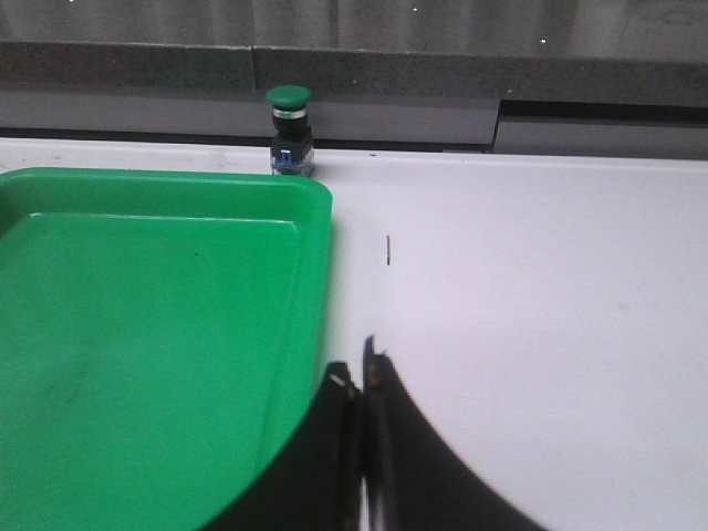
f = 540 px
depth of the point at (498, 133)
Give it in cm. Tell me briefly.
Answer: Its depth is about 52.5 centimetres.
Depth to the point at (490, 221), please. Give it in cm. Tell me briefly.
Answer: Approximately 43.0 centimetres.
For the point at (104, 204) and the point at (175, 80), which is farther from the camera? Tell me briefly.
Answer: I think the point at (175, 80).
